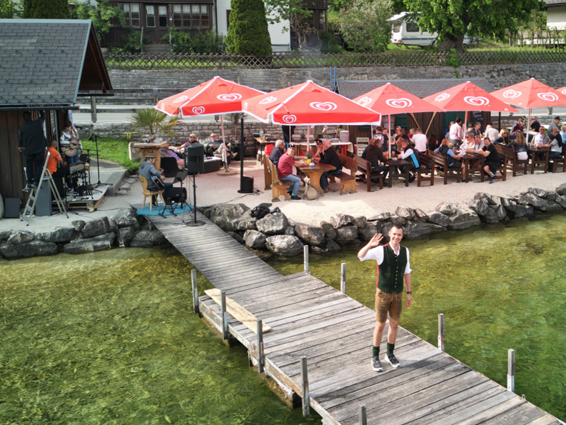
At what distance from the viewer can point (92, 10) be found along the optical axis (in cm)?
3290

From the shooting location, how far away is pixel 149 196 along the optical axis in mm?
14233

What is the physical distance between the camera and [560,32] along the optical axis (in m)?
37.6

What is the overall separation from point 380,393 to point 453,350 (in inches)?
81.2

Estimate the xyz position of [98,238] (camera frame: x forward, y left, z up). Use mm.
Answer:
(12114, 3768, -540)

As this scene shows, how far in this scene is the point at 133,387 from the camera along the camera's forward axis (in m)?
7.27

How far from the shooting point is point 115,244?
1232cm

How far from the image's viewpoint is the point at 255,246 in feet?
39.8

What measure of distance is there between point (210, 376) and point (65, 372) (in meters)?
1.89

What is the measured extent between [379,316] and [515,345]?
102 inches

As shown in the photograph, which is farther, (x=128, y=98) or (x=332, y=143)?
(x=128, y=98)

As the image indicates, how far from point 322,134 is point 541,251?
10.3 m

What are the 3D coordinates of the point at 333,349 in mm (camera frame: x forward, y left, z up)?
(7264, -628, -1697)

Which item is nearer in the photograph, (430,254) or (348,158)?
(430,254)

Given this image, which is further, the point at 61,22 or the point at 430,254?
the point at 61,22

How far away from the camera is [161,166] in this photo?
49.7 feet

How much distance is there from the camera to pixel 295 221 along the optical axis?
40.7 ft

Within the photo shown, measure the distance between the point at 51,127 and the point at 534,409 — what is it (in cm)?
1267

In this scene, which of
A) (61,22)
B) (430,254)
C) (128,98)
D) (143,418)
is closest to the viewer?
(143,418)

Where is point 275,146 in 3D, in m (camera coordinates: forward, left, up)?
(14.45, 0.19, 1.62)

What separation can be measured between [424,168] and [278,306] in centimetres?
796

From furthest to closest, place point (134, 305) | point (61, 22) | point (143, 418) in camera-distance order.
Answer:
point (61, 22) → point (134, 305) → point (143, 418)

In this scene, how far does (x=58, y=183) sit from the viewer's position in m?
13.1
